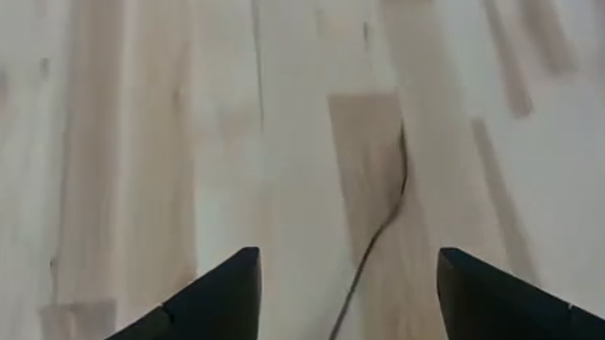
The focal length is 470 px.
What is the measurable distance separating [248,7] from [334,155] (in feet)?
0.426

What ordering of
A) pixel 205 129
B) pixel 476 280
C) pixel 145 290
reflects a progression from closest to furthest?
1. pixel 476 280
2. pixel 145 290
3. pixel 205 129

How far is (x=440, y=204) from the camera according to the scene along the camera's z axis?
11.13 inches

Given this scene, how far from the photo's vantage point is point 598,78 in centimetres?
32.8

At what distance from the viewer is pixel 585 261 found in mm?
272

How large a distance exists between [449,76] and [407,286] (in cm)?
14.9

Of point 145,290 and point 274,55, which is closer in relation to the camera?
point 145,290

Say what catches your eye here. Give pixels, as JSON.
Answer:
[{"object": "black wire", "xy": [363, 270]}]

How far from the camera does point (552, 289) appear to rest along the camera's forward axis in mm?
265

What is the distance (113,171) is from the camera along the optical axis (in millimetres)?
281

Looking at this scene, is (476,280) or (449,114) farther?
(449,114)

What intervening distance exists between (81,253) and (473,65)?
28.1 centimetres

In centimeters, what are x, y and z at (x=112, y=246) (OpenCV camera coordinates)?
(-10.8, 4.3, 26.3)

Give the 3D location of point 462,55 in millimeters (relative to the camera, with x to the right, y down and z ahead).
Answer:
(113, -81, 330)

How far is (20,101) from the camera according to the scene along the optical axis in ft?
0.975

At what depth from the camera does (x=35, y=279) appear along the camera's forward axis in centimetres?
25.3

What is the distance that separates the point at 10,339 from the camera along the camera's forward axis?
0.788ft

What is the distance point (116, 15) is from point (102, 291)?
19.2 centimetres
